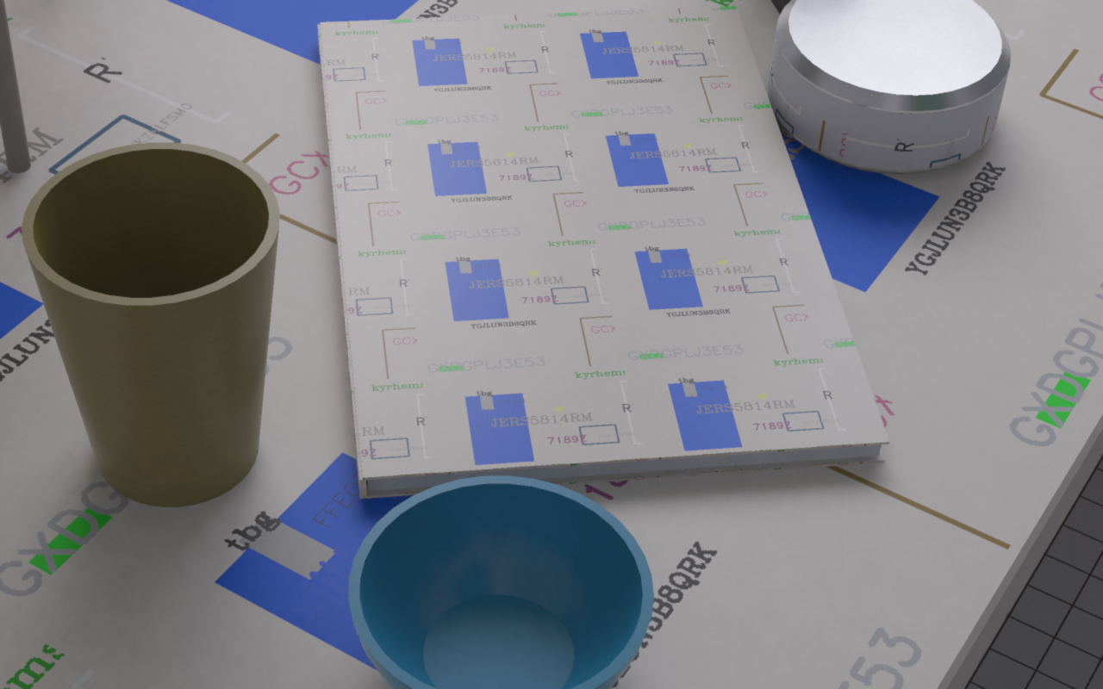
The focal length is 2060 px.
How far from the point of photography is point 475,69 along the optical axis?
75.8 centimetres

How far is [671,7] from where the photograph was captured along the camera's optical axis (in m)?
0.810

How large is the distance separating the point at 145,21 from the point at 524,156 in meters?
0.170

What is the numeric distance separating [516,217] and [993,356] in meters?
0.165

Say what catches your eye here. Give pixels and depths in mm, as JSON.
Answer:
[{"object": "can", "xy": [888, 80], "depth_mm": 720}, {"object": "book", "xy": [578, 255], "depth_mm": 684}]

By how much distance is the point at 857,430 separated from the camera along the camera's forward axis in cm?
63.0

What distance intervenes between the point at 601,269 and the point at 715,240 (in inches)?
1.67

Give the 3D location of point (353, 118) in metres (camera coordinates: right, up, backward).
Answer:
(-0.071, 0.081, -0.733)

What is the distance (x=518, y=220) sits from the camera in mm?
696

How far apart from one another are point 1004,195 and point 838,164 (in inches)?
2.36

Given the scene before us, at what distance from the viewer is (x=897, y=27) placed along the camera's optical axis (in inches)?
29.30

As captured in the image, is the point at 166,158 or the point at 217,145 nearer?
the point at 166,158

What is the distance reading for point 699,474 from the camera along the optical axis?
0.625m

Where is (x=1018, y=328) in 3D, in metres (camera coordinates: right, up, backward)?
(0.155, 0.005, -0.681)

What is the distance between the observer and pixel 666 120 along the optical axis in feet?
2.431

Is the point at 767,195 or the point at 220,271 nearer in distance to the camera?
the point at 220,271

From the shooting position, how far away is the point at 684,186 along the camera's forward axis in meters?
0.713

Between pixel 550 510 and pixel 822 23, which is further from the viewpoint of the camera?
pixel 822 23
